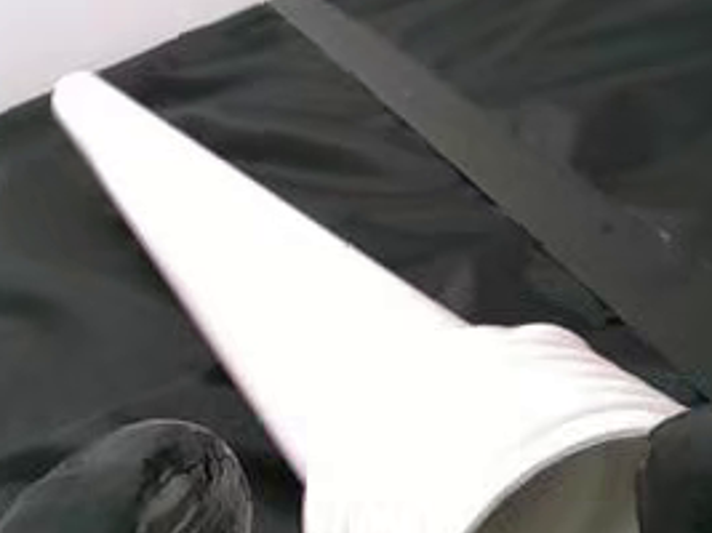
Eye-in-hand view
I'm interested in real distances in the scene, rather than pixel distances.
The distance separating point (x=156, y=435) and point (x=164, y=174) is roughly 24.4 cm.
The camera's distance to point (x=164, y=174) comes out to 32.6 cm.
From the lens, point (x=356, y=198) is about 34.8 cm away.
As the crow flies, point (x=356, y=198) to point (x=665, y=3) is 12.8 cm.
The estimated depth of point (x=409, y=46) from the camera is 44.8 cm.
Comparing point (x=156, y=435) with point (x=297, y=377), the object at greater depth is point (x=297, y=377).
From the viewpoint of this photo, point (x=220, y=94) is 49.9 cm away.
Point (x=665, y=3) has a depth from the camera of 37.4 cm.
